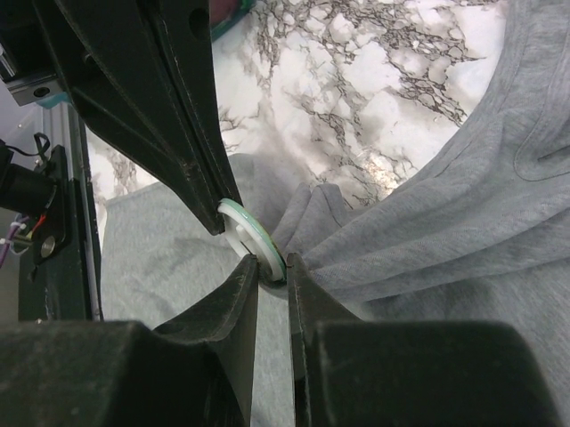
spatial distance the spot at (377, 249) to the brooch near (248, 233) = 7.3 centimetres
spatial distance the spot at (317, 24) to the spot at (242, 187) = 18.9 centimetres
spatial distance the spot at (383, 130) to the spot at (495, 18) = 11.7 centimetres
